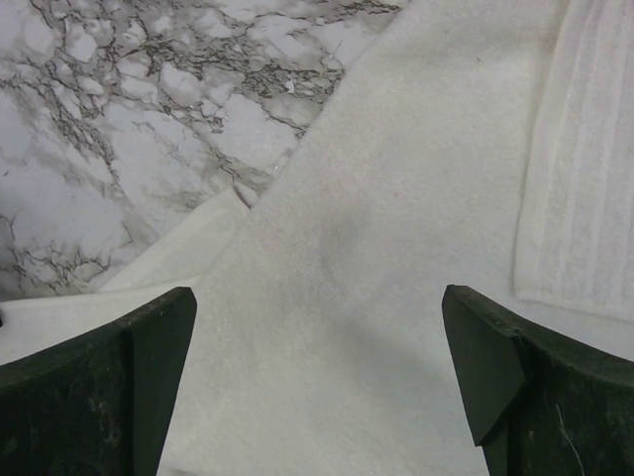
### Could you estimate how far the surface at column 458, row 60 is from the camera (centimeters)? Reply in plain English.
From the viewpoint of this photo, the surface at column 458, row 60 is 26 centimeters away.

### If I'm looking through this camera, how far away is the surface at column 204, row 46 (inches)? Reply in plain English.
From the viewpoint of this photo, the surface at column 204, row 46 is 12 inches away.

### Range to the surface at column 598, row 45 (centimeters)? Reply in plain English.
From the lens, the surface at column 598, row 45 is about 24 centimeters away.

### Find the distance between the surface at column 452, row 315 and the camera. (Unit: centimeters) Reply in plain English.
The surface at column 452, row 315 sits 14 centimeters from the camera.

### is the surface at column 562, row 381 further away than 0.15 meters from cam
no

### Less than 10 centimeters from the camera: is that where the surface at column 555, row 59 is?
no

